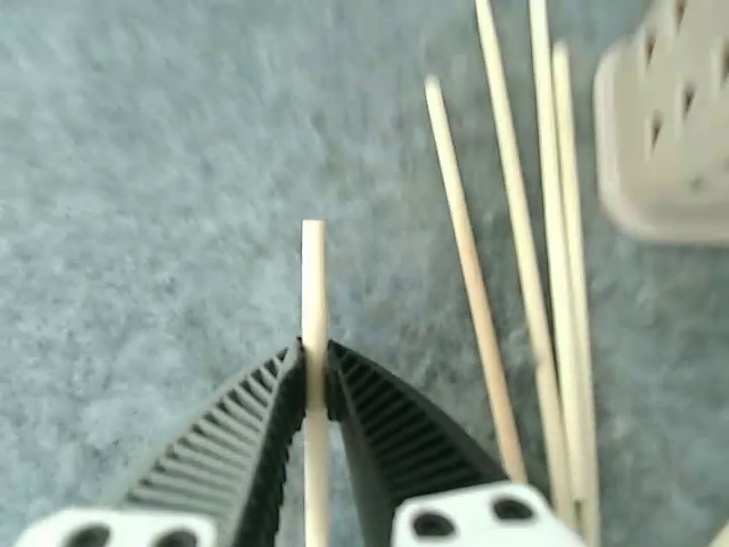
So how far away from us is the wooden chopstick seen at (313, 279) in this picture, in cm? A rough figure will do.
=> 13 centimetres
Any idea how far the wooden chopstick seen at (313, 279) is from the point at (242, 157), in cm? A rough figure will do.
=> 5 centimetres
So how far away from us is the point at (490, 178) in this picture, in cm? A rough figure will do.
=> 16 centimetres
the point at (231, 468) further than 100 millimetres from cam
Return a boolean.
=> false
